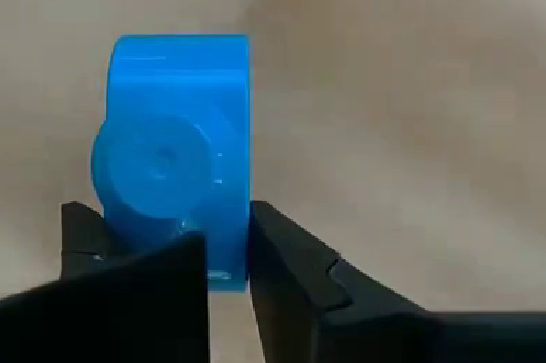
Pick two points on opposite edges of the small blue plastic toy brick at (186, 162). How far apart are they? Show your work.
Real span ≈ 3.0 cm
Endpoints: (92, 162), (249, 162)
Span in pixels = 249 - 92 = 157 px
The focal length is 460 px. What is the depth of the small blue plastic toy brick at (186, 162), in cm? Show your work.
Depth = focal length · real span / span in pixels = 460 · 3.0 / 157 = 8.8 cm
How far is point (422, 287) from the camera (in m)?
0.159
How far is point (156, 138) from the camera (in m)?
0.084
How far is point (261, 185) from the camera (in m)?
0.160
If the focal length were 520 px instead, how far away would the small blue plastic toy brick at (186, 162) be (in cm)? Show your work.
Depth = focal length · real span / span in pixels = 520 · 3.0 / 157 = 9.9 cm
